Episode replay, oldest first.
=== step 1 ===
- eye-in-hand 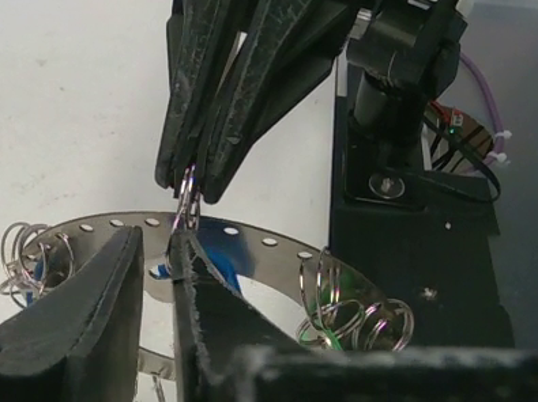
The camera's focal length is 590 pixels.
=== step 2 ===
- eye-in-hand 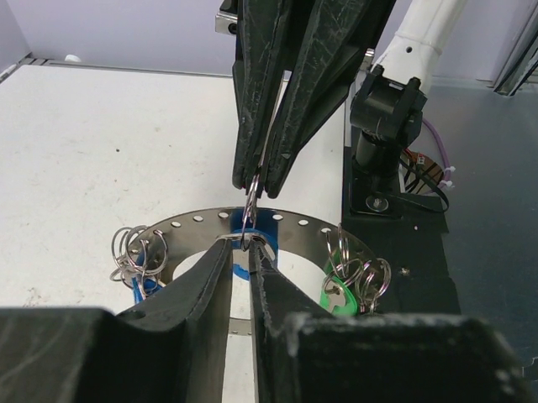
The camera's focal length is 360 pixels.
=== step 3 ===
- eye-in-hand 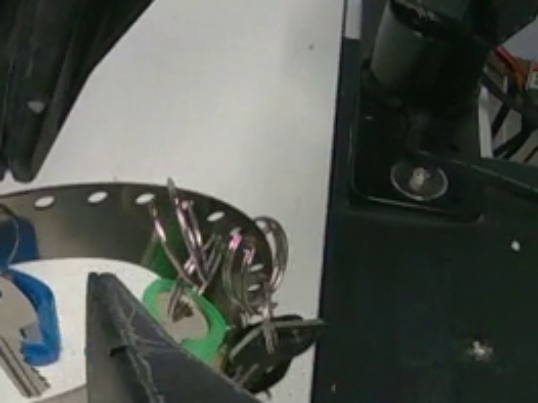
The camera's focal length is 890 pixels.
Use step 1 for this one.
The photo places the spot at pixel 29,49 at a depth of 629 millimeters.
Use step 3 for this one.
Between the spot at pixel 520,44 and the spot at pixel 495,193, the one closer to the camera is the spot at pixel 495,193.
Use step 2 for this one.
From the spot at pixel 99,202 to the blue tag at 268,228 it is 428 millimeters.
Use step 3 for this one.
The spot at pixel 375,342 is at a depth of 460 millimeters.
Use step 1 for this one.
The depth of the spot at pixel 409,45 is 465 millimeters.
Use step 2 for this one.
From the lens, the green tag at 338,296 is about 175 millimeters away.
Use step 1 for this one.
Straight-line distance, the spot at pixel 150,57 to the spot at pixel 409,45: 296 millimeters.
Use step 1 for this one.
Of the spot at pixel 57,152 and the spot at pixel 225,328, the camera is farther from the spot at pixel 57,152.
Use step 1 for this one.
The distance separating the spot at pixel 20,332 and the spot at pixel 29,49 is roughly 630 millimeters.
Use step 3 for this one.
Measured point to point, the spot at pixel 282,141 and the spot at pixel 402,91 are 74 millimeters apart.
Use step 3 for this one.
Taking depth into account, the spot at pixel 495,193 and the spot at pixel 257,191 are 131 millimeters apart.
